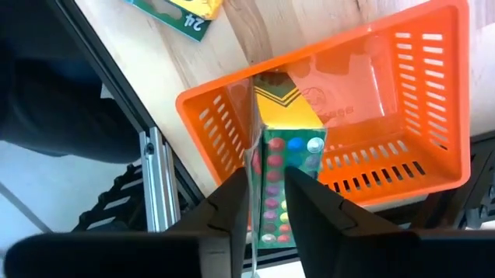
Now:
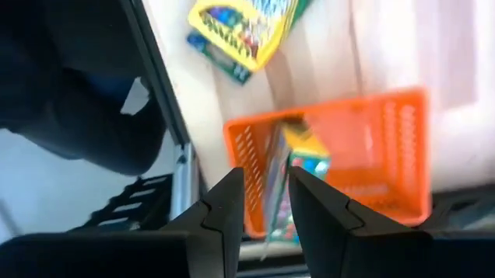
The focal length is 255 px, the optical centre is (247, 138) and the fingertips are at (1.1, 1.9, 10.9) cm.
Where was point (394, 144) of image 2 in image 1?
[417, 84]
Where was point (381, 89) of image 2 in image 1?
[391, 11]
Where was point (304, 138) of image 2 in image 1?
[289, 102]
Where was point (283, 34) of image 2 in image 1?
out of view
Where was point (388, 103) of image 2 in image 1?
[405, 28]
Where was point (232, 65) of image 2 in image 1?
[181, 15]
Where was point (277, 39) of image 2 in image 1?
out of view
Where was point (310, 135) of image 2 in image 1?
[296, 95]
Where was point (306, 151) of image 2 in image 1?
[288, 127]
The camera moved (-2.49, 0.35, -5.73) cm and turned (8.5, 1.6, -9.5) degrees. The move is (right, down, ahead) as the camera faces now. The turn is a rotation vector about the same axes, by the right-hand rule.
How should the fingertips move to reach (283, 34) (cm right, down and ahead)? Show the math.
Match in image 1: out of view, so can't triangulate
Depth ~ 21.0 cm
Right of the camera = (x - centre x) * depth / focal length = (283 - 247) * 21.0 / 255 = 3.0 cm
Down from the camera = (y - centre y) * depth / focal length = (34 - 138) * 21.0 / 255 = -8.6 cm
Offset = (right, down, depth) - fingertips = (3.0, -8.6, 21.0) - (1.1, 1.9, 10.9) = (1.9, -10.5, 10.1) cm
Between the fingers? no
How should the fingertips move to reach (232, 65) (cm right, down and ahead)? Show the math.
Match in image 1: (181, 15)
Lens distortion: small
With the camera's turn undone = (181, 15) rotated by (-8.5, -1.6, 9.5) degrees = (195, 49)
Parallax in x = 195 - 232 = -37 px
Pixels from centre = 195 - 247 = -52 px
Depth = (focal length * move right - pixels from centre * move ahead) / parallax = (255 * (-2.49) - (-52) * (-5.73)) / (-37) = (-634.95 - 297.96) / (-37) = -932.91 / (-37) = 25.2 cm
Right of the camera = (x - centre x) * depth / focal length = (232 - 247) * 25.2 / 255 = -1.5 cm
Down from the camera = (y - centre y) * depth / focal length = (65 - 138) * 25.2 / 255 = -7.2 cm
Offset = (right, down, depth) - fingertips = (-1.5, -7.2, 25.2) - (1.1, 1.9, 10.9) = (-2.6, -9.1, 14.3) cm
Between the fingers? no
